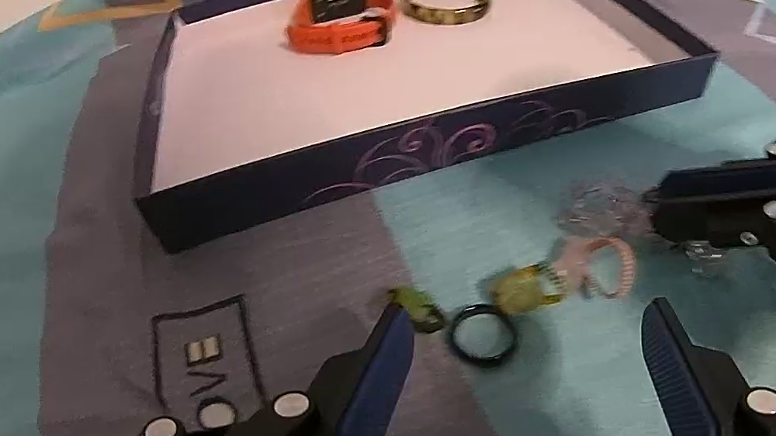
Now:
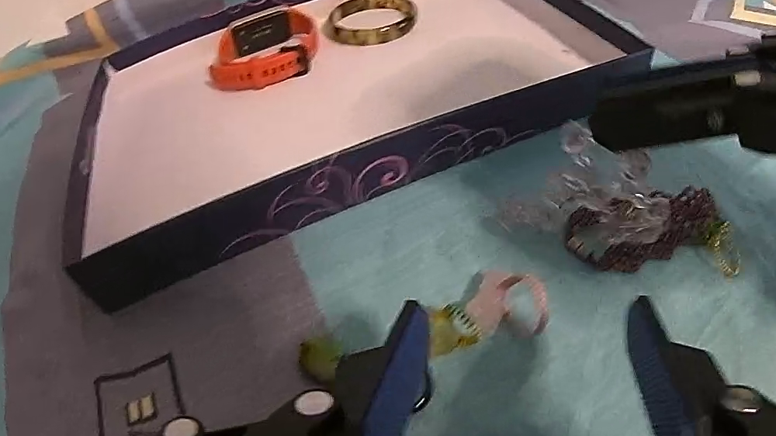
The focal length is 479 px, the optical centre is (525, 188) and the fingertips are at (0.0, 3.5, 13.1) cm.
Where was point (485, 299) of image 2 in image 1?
[568, 262]
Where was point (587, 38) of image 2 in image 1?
[653, 38]
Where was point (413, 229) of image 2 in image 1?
[498, 195]
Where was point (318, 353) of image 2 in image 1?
[407, 300]
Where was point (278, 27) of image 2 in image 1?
out of view
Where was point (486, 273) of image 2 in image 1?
[568, 240]
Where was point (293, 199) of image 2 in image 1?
[386, 155]
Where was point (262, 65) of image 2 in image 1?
[342, 32]
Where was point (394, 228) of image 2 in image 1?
[480, 193]
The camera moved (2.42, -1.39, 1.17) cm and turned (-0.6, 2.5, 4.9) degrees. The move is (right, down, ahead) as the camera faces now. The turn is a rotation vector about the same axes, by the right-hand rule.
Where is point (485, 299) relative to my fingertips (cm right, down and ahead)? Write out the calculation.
In image 1: (568, 262)
Lens distortion: small
With the camera's turn undone = (568, 262) rotated by (0.6, -2.5, -4.9) degrees = (553, 254)
Disparity in x = 553 - 485 = 68 px
Pixels from centre = 553 - 525 = 28 px
Depth = (focal length * move right - pixels from centre * move ahead) / disparity = (479 * 2.42 - 28 * 1.17) / 68 = (1159.18 - 32.76) / 68 = 1126.42 / 68 = 16.6 cm
Right of the camera = (x - centre x) * depth / focal length = (485 - 525) * 16.6 / 479 = -1.4 cm
Down from the camera = (y - centre y) * depth / focal length = (299 - 188) * 16.6 / 479 = 3.8 cm
Offset = (right, down, depth) - fingertips = (-1.4, 3.8, 16.6) - (0.0, 3.5, 13.1) = (-1.4, 0.3, 3.5) cm
Between the fingers? no
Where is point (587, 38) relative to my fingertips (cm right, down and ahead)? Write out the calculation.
In image 1: (653, 38)
Lens distortion: too large to triangulate
Depth by eye: about 28.4 cm
Right of the camera: about 3.8 cm
Down from the camera: about -9.3 cm
Offset = (right, down, depth) - fingertips = (3.8, -9.3, 28.4) - (0.0, 3.5, 13.1) = (3.8, -12.8, 15.3) cm
Between the fingers? no
